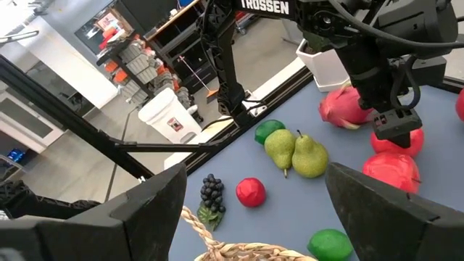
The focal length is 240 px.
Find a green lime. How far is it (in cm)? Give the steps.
Pixel: (271, 125)
Endpoints: (254, 139), (279, 121)
Size in the image = sqrt((279 - 254)^2 + (139 - 121)^2) = 31 px
True size: about 8.2 cm
Distance = focal length * true size / size in the image = 240 * 8.2 / 31 = 63.5 cm
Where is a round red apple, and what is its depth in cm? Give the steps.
Pixel: (250, 191)
Endpoints: (235, 192), (265, 192)
Size in the image = 265 - 235 = 30 px
True size: about 6.7 cm
Distance = focal length * true size / size in the image = 240 * 6.7 / 30 = 53.6 cm
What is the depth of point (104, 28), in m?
2.959
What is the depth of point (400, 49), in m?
0.286
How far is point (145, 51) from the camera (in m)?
2.685
